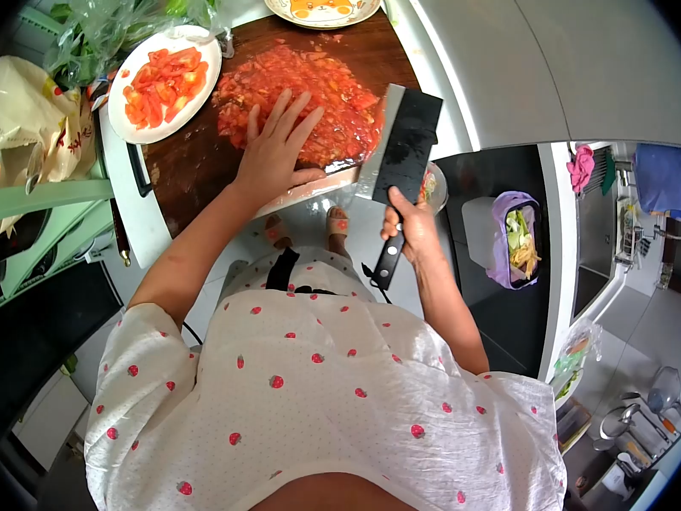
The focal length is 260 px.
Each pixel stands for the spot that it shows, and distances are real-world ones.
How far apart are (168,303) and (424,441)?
0.275 meters

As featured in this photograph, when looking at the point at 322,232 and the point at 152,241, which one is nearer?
the point at 152,241

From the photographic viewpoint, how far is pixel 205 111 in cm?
29.7

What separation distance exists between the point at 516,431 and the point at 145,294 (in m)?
0.379

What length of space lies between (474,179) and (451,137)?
788 millimetres

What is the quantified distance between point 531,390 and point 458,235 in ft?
3.320

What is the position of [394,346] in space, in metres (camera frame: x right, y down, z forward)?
(0.047, 0.079, 0.214)

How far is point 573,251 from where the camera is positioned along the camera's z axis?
20.65 inches

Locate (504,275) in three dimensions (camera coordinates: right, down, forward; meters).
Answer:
(0.471, 0.057, 0.645)

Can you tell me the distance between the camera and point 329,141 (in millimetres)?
340

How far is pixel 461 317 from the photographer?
322 millimetres

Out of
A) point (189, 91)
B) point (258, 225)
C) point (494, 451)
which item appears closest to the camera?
point (494, 451)

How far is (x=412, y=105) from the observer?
0.332 metres

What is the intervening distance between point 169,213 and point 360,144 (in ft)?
0.987

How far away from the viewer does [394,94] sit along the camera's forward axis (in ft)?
1.088

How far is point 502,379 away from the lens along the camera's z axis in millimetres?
232

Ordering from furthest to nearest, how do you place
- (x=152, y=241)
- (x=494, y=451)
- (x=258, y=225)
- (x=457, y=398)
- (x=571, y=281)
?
(x=258, y=225), (x=571, y=281), (x=152, y=241), (x=457, y=398), (x=494, y=451)

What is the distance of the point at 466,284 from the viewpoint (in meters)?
1.203

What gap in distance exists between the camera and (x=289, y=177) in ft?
1.041

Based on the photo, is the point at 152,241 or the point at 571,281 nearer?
the point at 152,241

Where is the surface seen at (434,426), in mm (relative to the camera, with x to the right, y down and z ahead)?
(62, 113, 138)

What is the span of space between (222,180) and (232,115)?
94mm
